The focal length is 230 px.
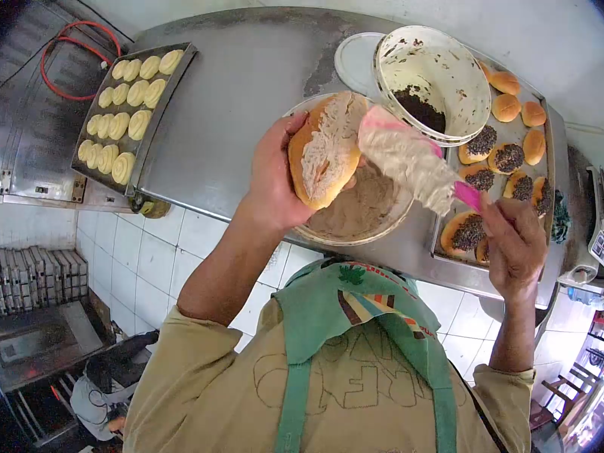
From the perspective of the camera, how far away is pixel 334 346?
0.759ft

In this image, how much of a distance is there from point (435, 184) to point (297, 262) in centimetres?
125.6

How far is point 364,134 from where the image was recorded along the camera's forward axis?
19.0 centimetres

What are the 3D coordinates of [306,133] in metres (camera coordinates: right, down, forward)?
(0.004, -0.089, 0.212)

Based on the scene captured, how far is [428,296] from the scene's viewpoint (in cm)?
120.5

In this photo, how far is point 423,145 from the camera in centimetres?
18.6

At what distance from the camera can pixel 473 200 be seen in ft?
0.590

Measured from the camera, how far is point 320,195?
22.6 cm

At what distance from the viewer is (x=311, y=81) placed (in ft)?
1.535

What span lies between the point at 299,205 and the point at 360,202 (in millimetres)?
191

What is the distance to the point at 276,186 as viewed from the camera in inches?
9.07

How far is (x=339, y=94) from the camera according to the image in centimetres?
21.6

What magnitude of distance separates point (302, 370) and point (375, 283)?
7.45 inches

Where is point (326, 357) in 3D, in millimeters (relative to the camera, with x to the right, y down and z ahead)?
(25, 137, 215)

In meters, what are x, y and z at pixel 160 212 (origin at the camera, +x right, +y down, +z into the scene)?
(-1.016, -0.095, 1.439)
